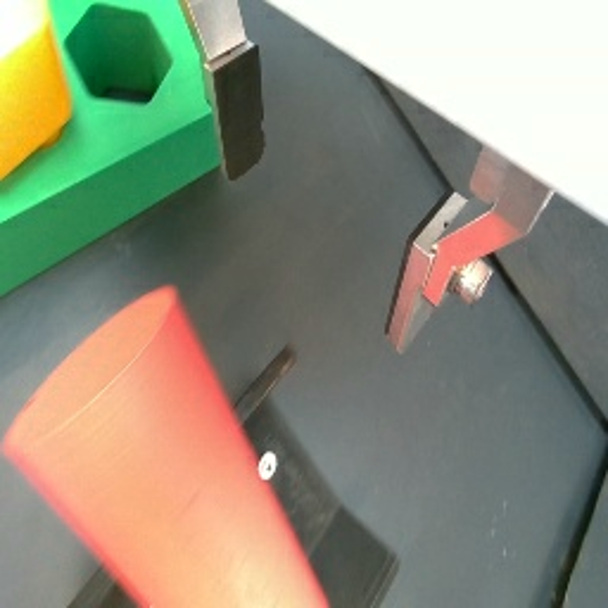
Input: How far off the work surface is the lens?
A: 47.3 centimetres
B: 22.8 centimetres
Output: B
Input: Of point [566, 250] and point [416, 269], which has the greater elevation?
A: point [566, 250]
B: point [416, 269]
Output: B
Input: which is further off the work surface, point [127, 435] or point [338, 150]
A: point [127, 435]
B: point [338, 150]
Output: A
